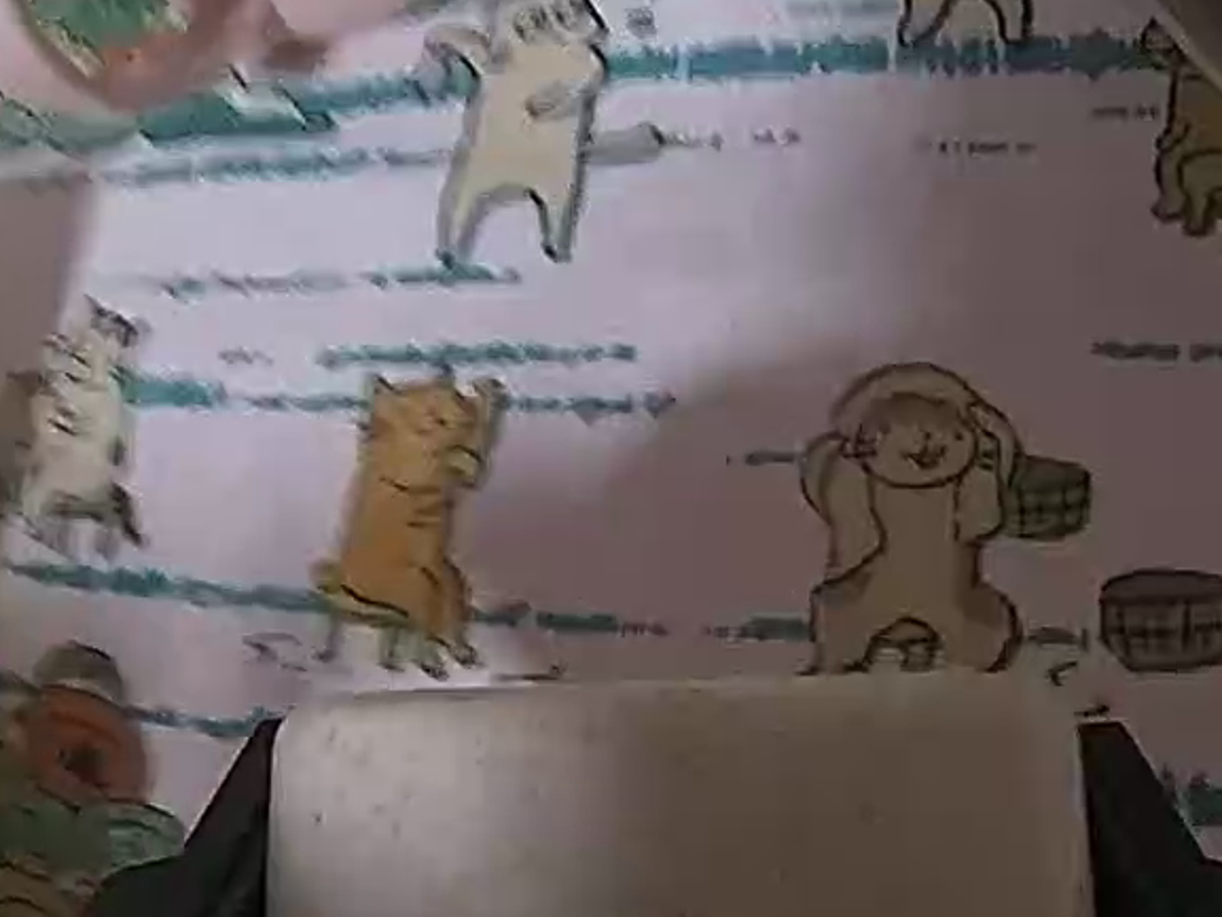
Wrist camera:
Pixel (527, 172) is 0 inches above the table.
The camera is 6 inches above the table.
